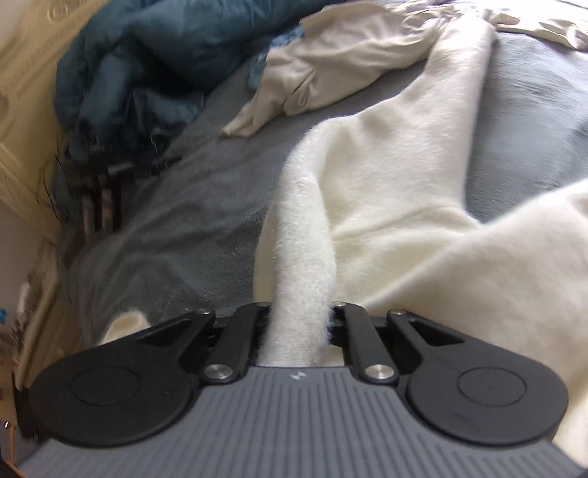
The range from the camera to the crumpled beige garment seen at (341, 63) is 33 centimeters.
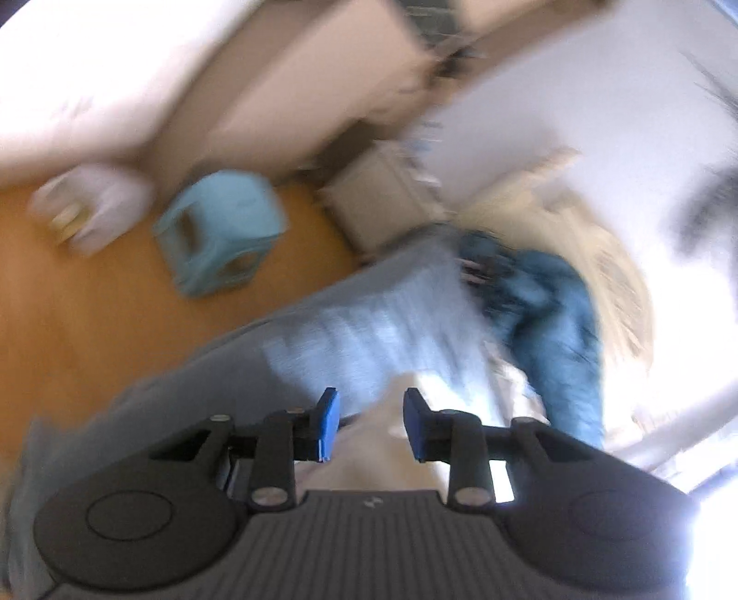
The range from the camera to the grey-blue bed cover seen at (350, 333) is 58 centimeters.
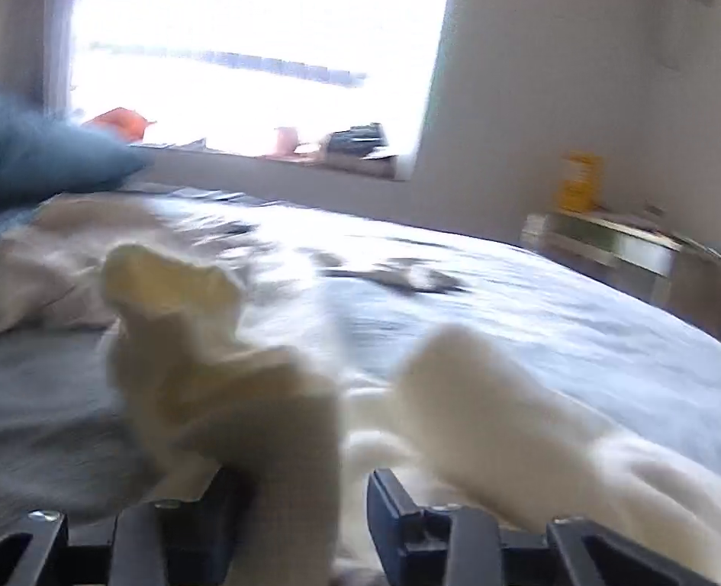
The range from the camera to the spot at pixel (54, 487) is 23 centimeters.
